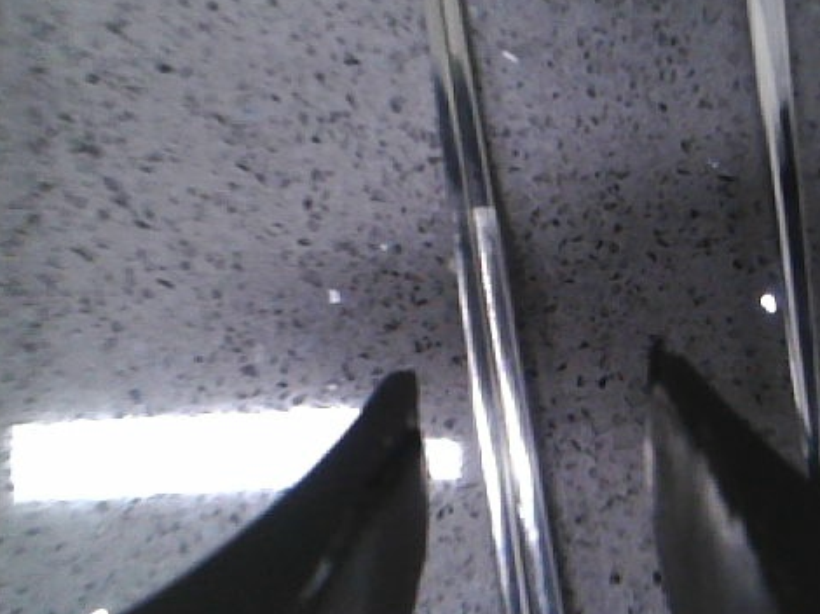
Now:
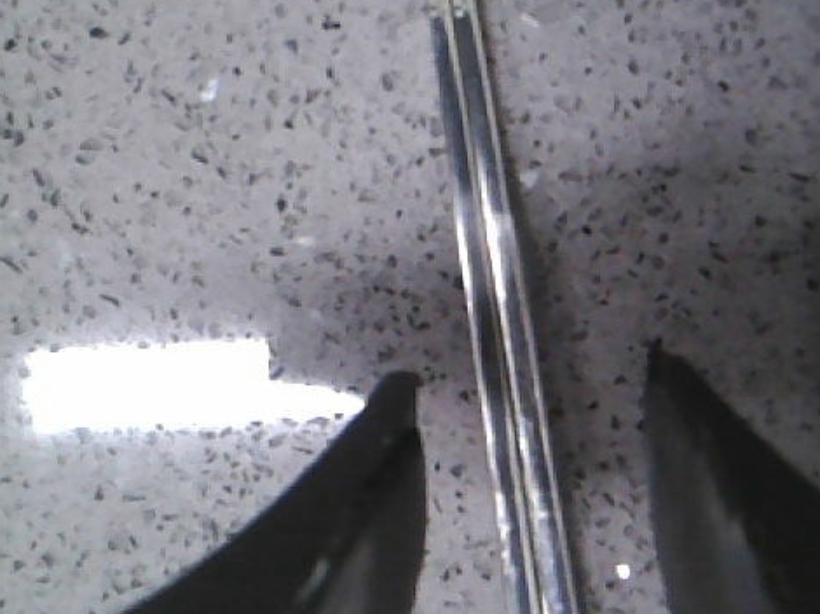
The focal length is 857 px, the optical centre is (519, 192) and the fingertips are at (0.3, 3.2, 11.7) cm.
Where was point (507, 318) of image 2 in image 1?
[492, 297]
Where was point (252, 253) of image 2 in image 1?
[283, 243]
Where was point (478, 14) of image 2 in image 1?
[469, 53]
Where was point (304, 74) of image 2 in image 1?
[329, 99]
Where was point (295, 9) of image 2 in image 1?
[323, 49]
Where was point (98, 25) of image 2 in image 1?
[165, 62]
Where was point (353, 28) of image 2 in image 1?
[369, 64]
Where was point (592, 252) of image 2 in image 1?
[560, 239]
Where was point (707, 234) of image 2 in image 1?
[653, 224]
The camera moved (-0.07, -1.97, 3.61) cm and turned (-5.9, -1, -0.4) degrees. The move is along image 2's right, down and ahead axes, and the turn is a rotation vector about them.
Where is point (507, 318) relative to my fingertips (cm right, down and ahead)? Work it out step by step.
In image 1: (492, 297)
Lens distortion: small
Without the rotation = (492, 297) rotated by (5.9, 1, 0.4) degrees = (507, 208)
Shift in y = 208 - 318 = -110 px
Pixels from centre = 208 - 192 = 16 px
Depth = (focal length * move down - pixels from centre * move ahead) / shift = (857 * (-1.97) - 16 * 3.61) / (-110) = (-1688.29 - 57.76) / (-110) = -1746.05 / (-110) = 15.9 cm
Right of the camera = (x - centre x) * depth / focal length = (507 - 519) * 15.9 / 857 = -0.2 cm
Down from the camera = (y - centre y) * depth / focal length = (318 - 192) * 15.9 / 857 = 2.3 cm
Offset = (right, down, depth) - fingertips = (-0.2, 2.3, 15.9) - (0.3, 3.2, 11.7) = (-0.5, -0.9, 4.2) cm
Between the fingers? no
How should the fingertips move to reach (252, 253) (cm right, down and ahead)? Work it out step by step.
In image 1: (283, 243)
Lens distortion: small
Without the rotation = (283, 243) rotated by (5.9, 1, 0.4) degrees = (299, 153)
Shift in y = 153 - 253 = -100 px
Pixels from centre = 153 - 192 = -39 px
Depth = (focal length * move down - pixels from centre * move ahead) / shift = (857 * (-1.97) - (-39) * 3.61) / (-100) = (-1688.29 - (-140.79)) / (-100) = -1547.5 / (-100) = 15.5 cm
Right of the camera = (x - centre x) * depth / focal length = (252 - 519) * 15.5 / 857 = -4.8 cm
Down from the camera = (y - centre y) * depth / focal length = (253 - 192) * 15.5 / 857 = 1.1 cm
Offset = (right, down, depth) - fingertips = (-4.8, 1.1, 15.5) - (0.3, 3.2, 11.7) = (-5.1, -2.1, 3.8) cm
Between the fingers? no
